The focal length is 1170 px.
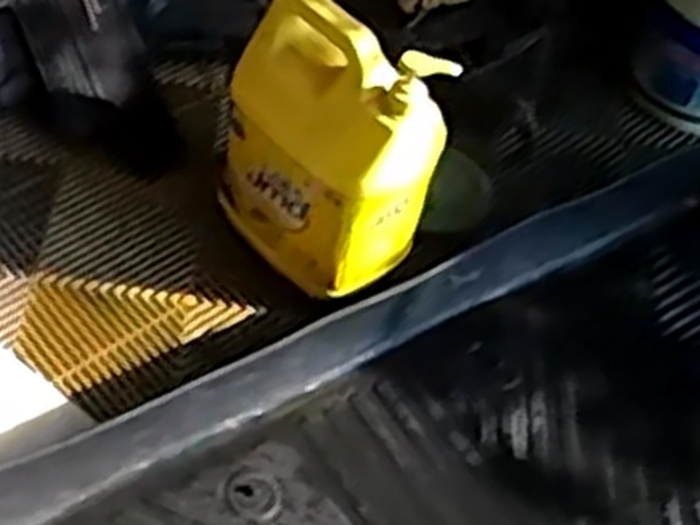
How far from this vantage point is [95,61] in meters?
1.602

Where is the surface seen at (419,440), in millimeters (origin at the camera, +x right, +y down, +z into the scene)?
(81, 214, 1425)

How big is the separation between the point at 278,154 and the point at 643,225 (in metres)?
0.593

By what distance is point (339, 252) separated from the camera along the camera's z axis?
1439mm

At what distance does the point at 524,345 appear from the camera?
1576mm

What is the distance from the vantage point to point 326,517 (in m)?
1.338

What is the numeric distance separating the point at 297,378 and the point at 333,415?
0.202 feet

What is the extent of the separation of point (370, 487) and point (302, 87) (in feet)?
1.543

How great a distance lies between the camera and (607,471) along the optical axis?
1479 millimetres

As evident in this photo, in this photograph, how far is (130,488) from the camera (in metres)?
1.293

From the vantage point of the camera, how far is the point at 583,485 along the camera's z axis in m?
1.459

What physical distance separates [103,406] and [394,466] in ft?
1.160

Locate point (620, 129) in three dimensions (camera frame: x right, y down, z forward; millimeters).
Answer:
(441, -220, 1959)

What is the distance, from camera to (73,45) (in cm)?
158.7

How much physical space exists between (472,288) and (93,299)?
0.510m

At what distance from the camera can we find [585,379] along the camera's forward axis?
62.60 inches

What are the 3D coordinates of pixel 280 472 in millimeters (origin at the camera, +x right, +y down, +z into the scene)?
(-82, 242, 1355)

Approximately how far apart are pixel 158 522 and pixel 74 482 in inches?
4.01
